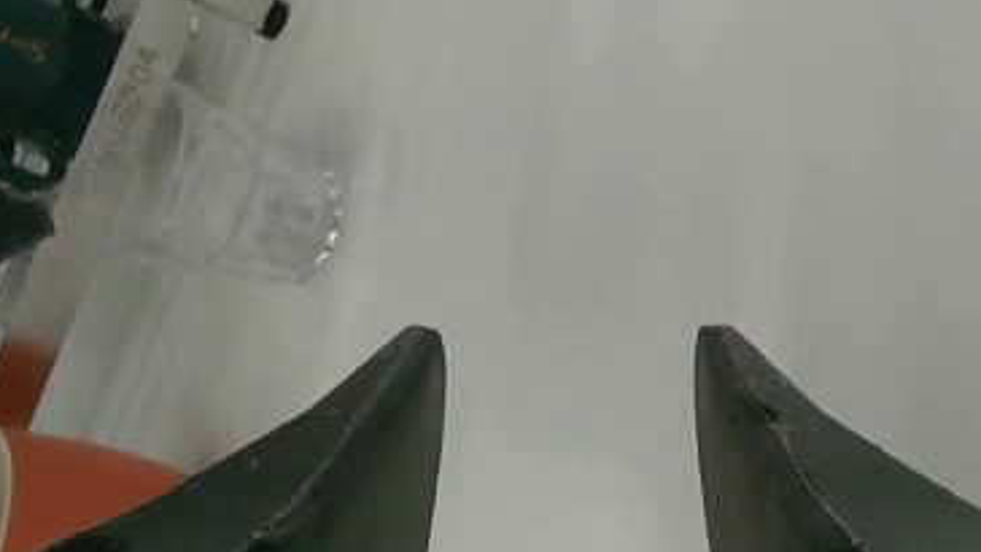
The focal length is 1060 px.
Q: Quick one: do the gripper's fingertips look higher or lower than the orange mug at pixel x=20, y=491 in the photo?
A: higher
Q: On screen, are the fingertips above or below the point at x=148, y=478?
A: above
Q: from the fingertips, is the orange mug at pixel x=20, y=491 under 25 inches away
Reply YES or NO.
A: YES
